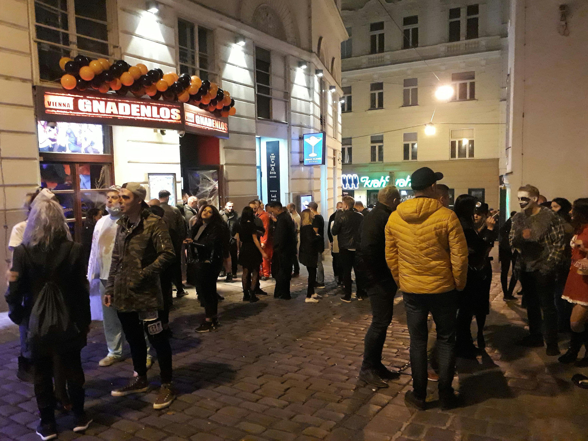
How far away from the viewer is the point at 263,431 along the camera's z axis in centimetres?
358

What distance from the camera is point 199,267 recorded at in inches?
247

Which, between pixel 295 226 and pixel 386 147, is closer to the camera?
pixel 295 226

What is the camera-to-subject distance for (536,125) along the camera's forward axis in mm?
11039

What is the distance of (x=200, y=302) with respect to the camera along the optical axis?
284 inches

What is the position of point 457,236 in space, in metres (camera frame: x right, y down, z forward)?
(1.30, 0.13, 3.57)

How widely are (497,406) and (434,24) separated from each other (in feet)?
87.8

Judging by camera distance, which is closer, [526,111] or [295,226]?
[295,226]

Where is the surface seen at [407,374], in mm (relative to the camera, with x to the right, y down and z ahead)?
(1159, 1579, 4582)

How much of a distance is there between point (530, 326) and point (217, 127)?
7.94m

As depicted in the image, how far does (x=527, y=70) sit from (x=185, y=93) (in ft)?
27.1

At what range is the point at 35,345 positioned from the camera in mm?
3332

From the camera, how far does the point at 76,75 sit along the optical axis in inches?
308

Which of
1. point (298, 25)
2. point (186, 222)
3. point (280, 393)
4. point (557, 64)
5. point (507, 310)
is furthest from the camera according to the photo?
point (298, 25)

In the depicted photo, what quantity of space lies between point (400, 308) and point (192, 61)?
26.8ft

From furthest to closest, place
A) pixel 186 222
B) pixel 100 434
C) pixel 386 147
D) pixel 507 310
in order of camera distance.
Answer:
1. pixel 386 147
2. pixel 186 222
3. pixel 507 310
4. pixel 100 434

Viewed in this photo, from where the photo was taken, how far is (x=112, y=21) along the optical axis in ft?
30.7

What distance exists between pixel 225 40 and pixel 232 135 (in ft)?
8.25

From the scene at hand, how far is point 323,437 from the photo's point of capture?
346 cm

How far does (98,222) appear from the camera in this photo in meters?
5.09

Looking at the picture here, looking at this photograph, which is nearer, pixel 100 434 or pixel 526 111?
pixel 100 434

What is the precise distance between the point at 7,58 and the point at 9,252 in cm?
395

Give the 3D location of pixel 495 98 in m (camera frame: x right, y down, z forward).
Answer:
(11.29, -6.80, 25.08)
